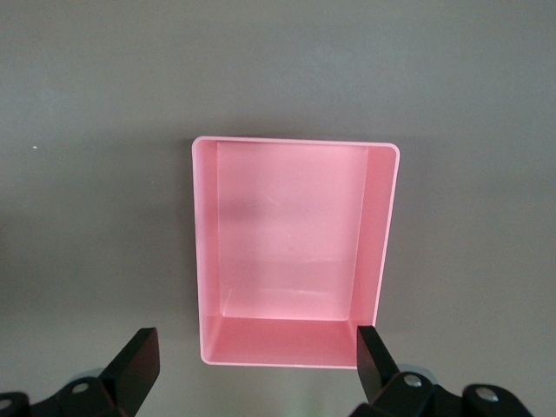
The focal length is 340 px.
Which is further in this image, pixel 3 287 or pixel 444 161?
pixel 3 287

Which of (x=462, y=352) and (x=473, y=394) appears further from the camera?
(x=462, y=352)

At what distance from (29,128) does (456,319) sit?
0.73 metres

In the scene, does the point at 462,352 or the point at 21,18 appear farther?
the point at 462,352

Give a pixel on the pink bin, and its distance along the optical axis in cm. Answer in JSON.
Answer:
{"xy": [378, 252], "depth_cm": 44.8}

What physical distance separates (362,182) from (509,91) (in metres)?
0.23

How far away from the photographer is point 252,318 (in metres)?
0.58

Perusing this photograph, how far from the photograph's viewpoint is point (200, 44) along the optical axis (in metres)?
0.44

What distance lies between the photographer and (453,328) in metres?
0.58

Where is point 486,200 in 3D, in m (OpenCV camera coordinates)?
(0.312, -0.015, 0.505)

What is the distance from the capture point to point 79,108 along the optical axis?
46.9 centimetres

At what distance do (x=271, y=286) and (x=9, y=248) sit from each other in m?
0.43

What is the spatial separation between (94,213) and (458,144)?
0.55 meters

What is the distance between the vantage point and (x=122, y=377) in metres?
0.12

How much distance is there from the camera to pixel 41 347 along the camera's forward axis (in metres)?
0.60

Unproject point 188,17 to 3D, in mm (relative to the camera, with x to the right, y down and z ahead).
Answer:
(-119, -249, 432)

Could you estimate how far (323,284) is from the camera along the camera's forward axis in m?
0.56

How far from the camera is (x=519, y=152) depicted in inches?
18.95
